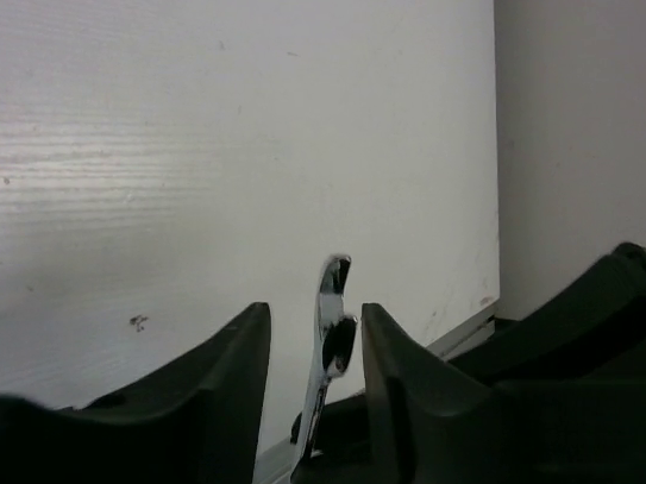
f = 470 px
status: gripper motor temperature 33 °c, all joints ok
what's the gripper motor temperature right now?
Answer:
the gripper motor is at 33 °c.
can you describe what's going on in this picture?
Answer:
a shiny silver tool sits between two dark gripper fingers, above a pale, slightly marked surface. the surface has a few dark specks and scuffs on it, and there's a greyish area past its edge on the right.
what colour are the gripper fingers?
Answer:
black
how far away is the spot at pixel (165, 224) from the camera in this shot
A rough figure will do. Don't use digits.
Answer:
two hundred sixty-one millimetres
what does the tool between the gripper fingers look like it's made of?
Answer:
it looks like it's made of shiny, polished metal.
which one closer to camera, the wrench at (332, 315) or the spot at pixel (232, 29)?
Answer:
the wrench at (332, 315)
